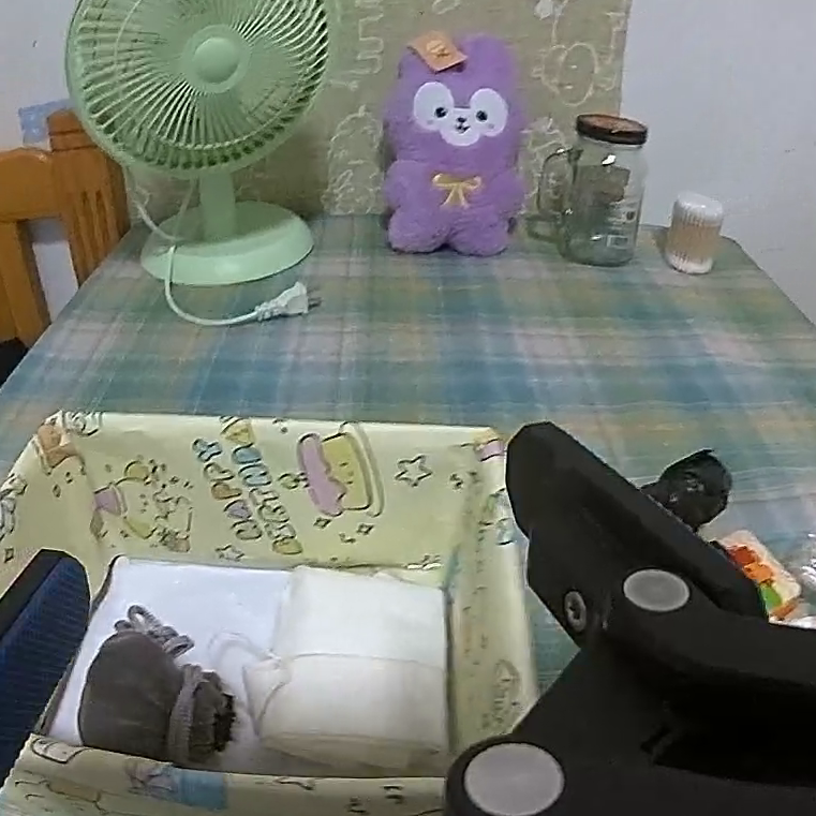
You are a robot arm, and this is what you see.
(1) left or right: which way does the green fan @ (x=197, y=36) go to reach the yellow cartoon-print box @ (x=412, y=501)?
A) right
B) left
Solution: A) right
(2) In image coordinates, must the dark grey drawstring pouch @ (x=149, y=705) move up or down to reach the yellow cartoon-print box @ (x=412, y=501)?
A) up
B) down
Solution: A) up
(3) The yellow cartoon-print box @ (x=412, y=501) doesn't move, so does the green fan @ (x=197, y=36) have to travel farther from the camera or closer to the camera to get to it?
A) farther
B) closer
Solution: B) closer
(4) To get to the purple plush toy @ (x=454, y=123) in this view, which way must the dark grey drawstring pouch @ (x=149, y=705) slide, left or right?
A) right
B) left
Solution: A) right
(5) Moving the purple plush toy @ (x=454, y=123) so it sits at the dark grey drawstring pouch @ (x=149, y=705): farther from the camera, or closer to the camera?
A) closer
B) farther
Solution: A) closer
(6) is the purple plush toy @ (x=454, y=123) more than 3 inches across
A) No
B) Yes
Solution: B) Yes
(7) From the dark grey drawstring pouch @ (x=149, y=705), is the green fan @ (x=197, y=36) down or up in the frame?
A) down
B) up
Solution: B) up
